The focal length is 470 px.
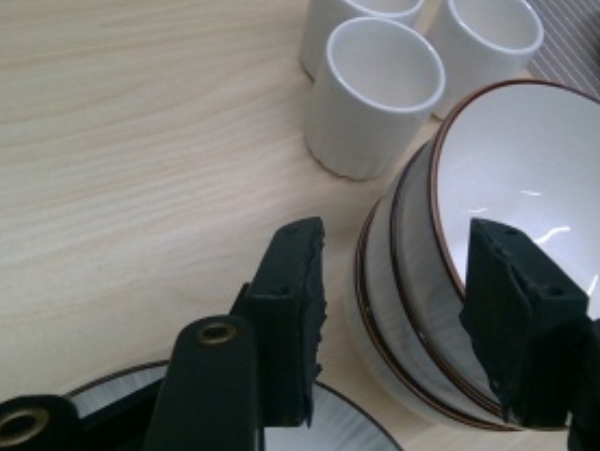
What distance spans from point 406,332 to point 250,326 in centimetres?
9.1

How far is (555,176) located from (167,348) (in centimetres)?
18.4

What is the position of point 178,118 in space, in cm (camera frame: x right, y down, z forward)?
(-6.7, -6.0, 27.7)

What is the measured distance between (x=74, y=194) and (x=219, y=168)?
72mm

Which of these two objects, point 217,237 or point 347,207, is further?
point 347,207

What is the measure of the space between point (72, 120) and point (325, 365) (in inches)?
7.26

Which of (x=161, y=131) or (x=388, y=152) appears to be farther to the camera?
(x=161, y=131)

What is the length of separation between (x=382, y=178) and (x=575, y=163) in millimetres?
121

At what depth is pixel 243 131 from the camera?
281mm

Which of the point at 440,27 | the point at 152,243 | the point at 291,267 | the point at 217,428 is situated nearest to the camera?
the point at 217,428

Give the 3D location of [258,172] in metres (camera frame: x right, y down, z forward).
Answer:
(-0.022, -0.030, 0.270)

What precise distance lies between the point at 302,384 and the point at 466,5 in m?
0.28

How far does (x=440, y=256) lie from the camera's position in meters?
0.11

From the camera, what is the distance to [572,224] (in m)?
0.18

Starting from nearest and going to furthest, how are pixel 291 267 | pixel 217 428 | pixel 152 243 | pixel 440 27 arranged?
pixel 217 428 < pixel 291 267 < pixel 152 243 < pixel 440 27

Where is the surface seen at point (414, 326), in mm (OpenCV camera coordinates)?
(36, 31, 143)

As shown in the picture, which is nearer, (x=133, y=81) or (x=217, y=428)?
(x=217, y=428)

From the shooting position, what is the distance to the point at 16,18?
0.947 feet

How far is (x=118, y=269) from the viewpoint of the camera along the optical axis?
232mm

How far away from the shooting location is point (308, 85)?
1.005 ft

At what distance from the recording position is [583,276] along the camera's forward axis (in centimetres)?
17.9

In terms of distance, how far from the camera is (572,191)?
0.18 metres

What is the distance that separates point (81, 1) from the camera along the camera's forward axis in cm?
30.4
